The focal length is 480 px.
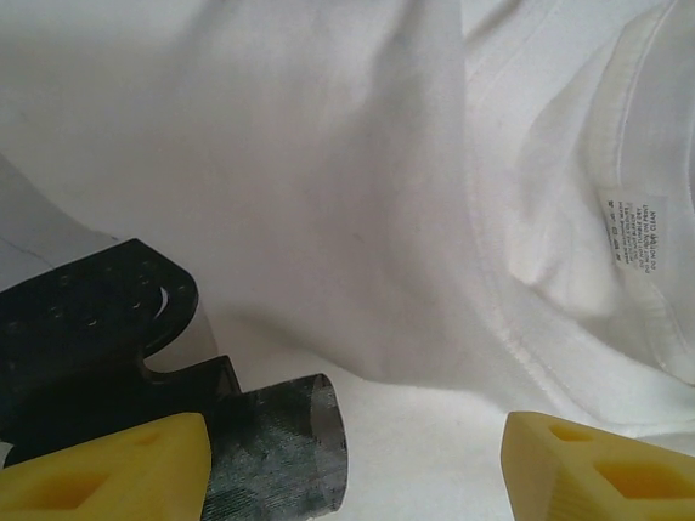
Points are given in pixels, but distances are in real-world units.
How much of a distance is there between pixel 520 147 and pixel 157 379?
131mm

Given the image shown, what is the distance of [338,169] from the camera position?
143mm

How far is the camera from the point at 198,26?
131 mm

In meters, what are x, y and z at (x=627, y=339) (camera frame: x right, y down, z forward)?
(0.101, 0.028, 0.171)

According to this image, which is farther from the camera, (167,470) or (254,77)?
(254,77)

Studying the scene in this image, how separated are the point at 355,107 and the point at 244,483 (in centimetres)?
10.5

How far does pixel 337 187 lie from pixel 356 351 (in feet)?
0.165

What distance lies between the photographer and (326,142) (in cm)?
14.3

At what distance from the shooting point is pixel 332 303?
0.145 metres

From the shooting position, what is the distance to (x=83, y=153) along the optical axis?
4.88 inches

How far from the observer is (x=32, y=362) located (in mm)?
86

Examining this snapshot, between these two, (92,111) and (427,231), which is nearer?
(92,111)

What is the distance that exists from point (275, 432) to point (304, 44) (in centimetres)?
10.7

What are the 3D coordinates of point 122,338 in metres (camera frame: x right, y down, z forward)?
(-0.043, 0.015, 0.091)

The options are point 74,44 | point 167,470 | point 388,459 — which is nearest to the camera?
point 167,470

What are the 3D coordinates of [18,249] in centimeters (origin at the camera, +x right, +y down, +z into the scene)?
(-8.3, -0.3, 11.9)

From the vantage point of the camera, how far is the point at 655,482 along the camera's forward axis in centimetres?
7.0

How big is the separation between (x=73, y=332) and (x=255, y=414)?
39 mm

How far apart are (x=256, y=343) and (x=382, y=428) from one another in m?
0.048

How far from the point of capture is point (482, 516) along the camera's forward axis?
164 millimetres

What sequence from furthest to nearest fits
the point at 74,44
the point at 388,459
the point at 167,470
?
the point at 388,459 → the point at 74,44 → the point at 167,470

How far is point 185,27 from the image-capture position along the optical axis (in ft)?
0.428

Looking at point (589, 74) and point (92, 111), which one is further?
point (589, 74)
